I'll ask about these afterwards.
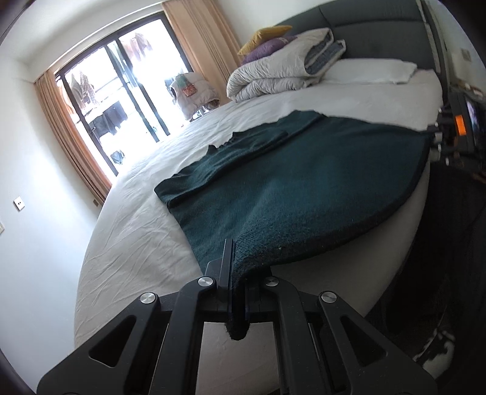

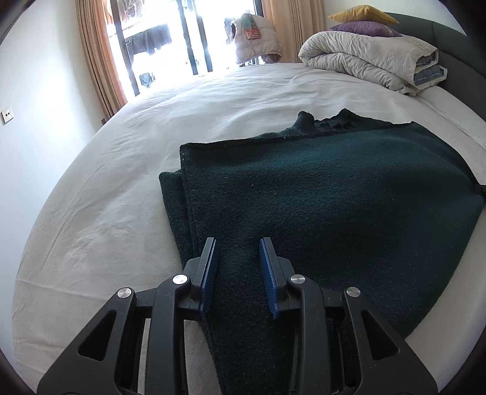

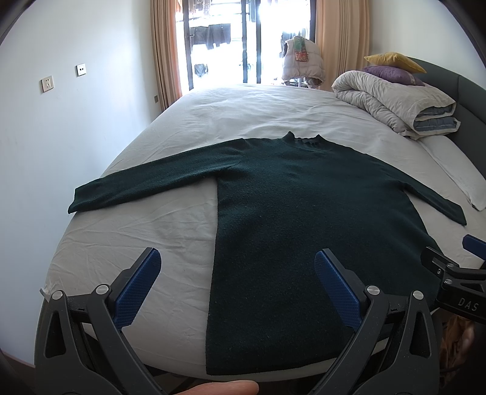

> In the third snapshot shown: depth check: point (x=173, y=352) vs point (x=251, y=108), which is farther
Looking at point (x=173, y=352) and point (x=251, y=108), the one further back is point (x=251, y=108).
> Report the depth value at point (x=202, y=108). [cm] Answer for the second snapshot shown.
The scene depth at point (x=202, y=108) is 44.4 centimeters.
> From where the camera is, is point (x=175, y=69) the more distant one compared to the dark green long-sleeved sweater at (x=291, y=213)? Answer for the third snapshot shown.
yes
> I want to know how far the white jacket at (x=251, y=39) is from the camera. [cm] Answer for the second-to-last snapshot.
The range from the camera to the white jacket at (x=251, y=39) is 140.4 centimeters.
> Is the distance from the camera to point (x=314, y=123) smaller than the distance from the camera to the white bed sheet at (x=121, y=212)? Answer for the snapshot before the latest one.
no
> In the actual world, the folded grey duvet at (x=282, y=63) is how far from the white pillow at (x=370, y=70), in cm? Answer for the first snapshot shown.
A straight line from the folded grey duvet at (x=282, y=63) to the white pillow at (x=370, y=70) would be 59.9 centimeters long.
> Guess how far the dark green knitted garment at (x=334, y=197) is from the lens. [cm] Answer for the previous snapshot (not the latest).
Along the camera's viewing axis, the dark green knitted garment at (x=334, y=197) is 14.2 centimeters out.
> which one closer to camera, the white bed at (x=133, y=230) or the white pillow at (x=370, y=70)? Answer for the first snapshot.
Of the white bed at (x=133, y=230) and the white pillow at (x=370, y=70), the lower depth value goes to the white bed.
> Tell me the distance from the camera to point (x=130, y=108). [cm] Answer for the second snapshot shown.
From the lens, point (x=130, y=108) is about 68.5 centimeters away.
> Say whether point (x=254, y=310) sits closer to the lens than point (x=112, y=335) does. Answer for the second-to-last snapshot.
no
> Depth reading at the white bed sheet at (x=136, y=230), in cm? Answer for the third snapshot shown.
From the look of it, the white bed sheet at (x=136, y=230) is 24.6 centimeters from the camera.
